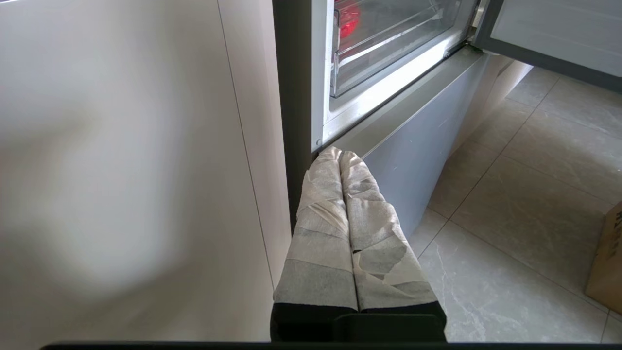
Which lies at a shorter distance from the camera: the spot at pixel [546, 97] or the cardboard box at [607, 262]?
the cardboard box at [607, 262]
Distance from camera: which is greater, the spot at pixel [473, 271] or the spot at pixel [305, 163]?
the spot at pixel [473, 271]
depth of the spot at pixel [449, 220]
1.35 metres
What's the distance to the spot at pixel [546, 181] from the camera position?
1.50 metres
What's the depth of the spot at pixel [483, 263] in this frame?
1.21 metres
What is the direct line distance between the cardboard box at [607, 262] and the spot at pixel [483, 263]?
0.39 metres
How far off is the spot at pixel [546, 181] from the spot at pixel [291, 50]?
1.62 metres
